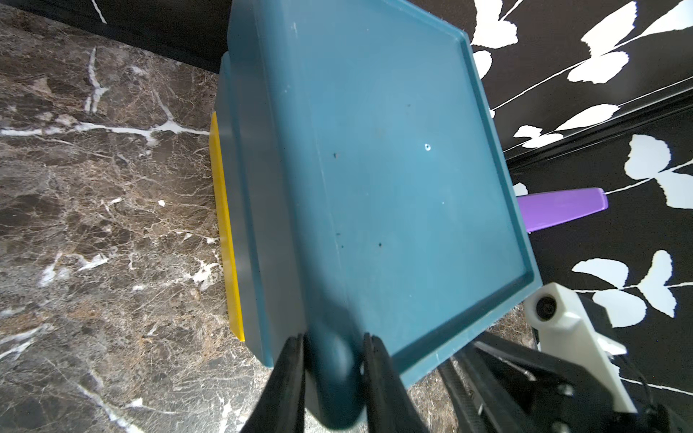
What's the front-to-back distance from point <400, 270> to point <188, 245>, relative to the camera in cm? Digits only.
15.0
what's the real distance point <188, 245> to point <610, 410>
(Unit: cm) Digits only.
33.7
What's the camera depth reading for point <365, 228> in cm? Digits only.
10.8
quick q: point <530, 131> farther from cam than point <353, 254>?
yes
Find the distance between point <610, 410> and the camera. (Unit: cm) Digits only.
12.1
